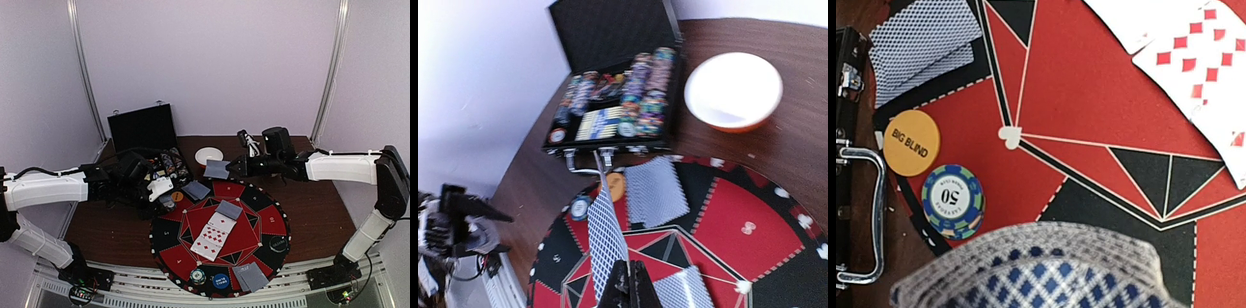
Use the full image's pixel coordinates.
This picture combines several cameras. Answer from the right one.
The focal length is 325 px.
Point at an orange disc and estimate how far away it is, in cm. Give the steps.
Position in the image: (912, 143)
Opposite edges: (912, 110), (912, 177)
Size in pixels = 177 − 110 = 67 px
Actual size ≈ 4.9 cm
Depth = focal length × actual size / size in pixels = 325 × 4.9 / 67 = 23.8 cm
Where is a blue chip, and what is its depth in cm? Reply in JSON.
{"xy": [952, 200], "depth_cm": 18.9}
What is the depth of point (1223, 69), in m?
0.189
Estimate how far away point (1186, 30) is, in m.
0.198
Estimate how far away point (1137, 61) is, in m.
0.203
